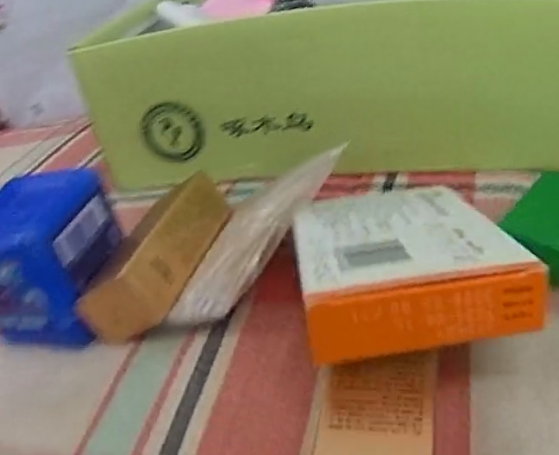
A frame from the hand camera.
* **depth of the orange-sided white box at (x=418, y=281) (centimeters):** 14.7
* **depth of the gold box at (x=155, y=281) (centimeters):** 23.9
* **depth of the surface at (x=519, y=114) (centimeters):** 28.6
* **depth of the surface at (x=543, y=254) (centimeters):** 22.5
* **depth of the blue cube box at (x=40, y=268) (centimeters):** 23.2
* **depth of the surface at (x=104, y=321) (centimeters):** 24.1
